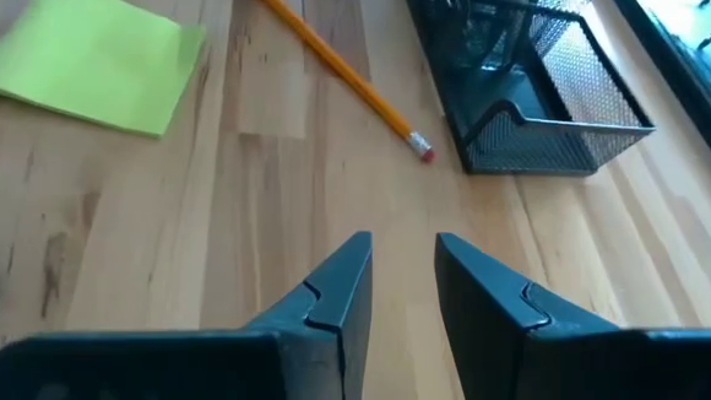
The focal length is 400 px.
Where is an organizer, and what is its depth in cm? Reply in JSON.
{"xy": [562, 135], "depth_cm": 21.8}
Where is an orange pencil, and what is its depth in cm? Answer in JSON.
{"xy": [386, 112], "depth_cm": 23.4}
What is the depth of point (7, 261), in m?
0.14
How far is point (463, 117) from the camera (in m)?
0.26
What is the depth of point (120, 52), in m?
0.19
